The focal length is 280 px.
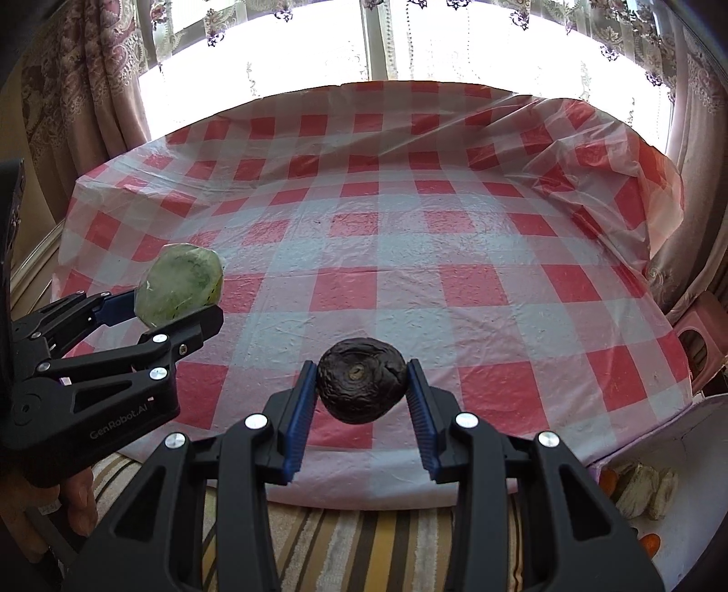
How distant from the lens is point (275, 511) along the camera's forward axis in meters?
0.12

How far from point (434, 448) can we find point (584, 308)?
0.23 m

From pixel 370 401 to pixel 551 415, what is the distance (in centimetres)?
13.2

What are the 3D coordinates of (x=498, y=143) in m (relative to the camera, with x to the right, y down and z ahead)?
(0.244, -0.282, 0.406)

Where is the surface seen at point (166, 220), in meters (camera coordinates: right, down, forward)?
(-0.339, -0.138, 0.387)

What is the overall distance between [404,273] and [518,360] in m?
0.13

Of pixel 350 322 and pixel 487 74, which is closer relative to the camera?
pixel 350 322

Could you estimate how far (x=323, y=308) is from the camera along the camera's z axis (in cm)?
23.1

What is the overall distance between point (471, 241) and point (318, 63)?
2.007 feet

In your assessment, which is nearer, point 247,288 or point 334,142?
point 247,288

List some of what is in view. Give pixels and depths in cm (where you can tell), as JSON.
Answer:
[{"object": "white box", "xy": [683, 454]}, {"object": "red-and-white checked plastic cloth", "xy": [387, 254], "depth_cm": 27.5}, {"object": "striped mat", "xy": [364, 538], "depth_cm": 10.9}]

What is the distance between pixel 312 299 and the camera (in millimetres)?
240

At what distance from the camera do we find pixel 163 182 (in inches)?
15.82

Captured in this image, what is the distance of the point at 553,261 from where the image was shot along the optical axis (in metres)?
0.25

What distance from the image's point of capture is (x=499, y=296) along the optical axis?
22.1 cm

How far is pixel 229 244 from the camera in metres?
0.33

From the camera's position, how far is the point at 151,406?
7.5cm

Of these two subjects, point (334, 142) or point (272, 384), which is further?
point (334, 142)
